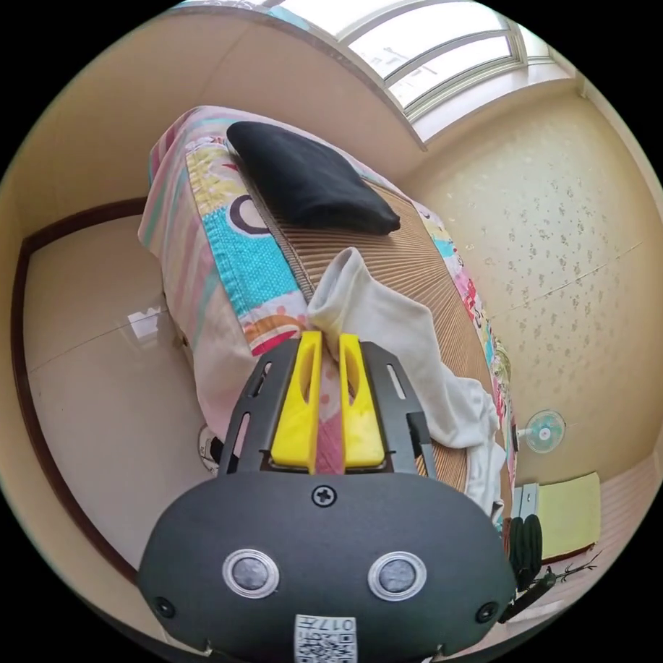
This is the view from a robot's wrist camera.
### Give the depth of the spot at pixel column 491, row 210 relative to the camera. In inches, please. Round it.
46 inches or so.

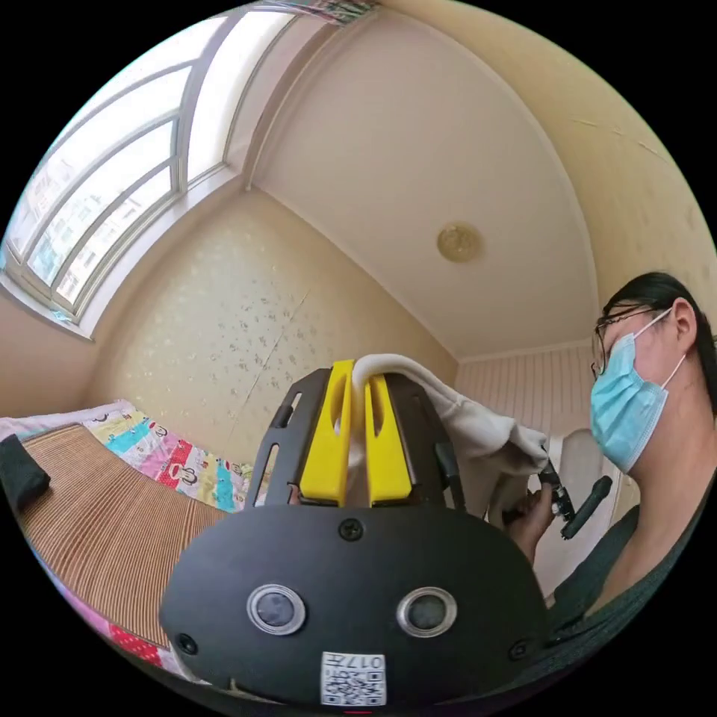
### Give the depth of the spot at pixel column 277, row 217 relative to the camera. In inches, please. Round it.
79 inches or so.

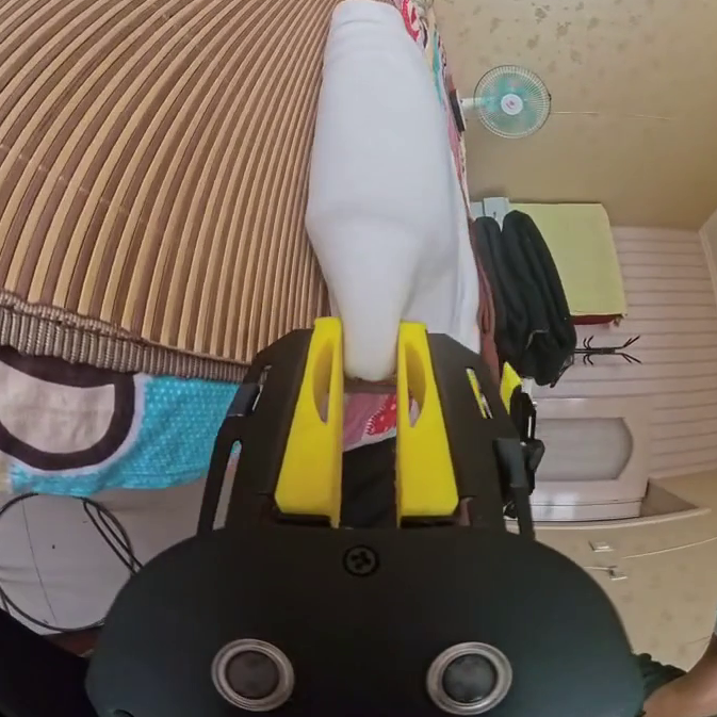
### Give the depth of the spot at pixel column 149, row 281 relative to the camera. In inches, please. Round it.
4 inches or so.

